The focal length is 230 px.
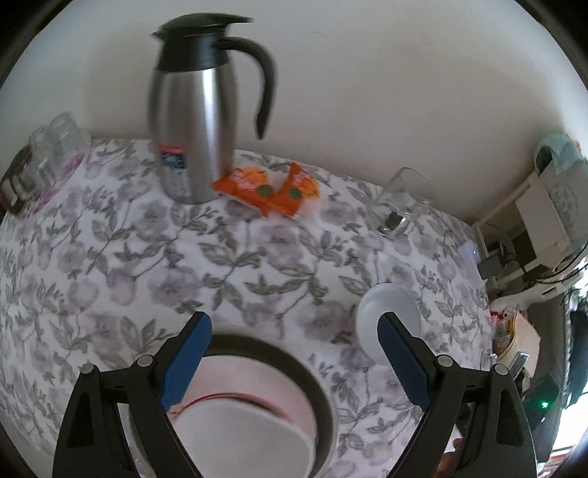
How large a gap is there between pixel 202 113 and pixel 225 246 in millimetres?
183

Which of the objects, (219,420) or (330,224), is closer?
(219,420)

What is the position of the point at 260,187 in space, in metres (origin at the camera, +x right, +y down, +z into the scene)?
(-0.050, -0.098, 0.327)

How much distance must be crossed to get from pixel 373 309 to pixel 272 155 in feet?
1.161

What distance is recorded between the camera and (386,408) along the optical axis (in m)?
0.263

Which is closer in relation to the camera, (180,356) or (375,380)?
(180,356)

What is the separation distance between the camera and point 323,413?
19.8 centimetres

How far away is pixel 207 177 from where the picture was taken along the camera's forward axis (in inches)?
11.50

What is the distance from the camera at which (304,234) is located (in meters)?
0.349

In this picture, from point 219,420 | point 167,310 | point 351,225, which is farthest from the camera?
point 351,225

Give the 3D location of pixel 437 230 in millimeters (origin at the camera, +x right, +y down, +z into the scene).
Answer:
(341, -52, 453)

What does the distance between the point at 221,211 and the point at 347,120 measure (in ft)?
0.922

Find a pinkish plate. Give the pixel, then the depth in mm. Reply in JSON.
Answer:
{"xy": [257, 379], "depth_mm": 204}

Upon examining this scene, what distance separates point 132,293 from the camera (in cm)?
24.8

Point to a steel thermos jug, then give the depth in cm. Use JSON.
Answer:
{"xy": [199, 125], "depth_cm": 21.6}

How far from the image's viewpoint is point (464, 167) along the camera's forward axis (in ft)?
1.311

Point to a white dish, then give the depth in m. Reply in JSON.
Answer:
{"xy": [250, 438], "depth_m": 0.117}

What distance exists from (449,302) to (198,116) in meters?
0.526

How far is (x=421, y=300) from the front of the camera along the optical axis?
35.7cm

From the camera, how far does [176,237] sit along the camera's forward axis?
29.9 centimetres

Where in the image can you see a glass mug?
(397, 206)

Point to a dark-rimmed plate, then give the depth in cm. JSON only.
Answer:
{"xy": [316, 386], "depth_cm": 20.9}
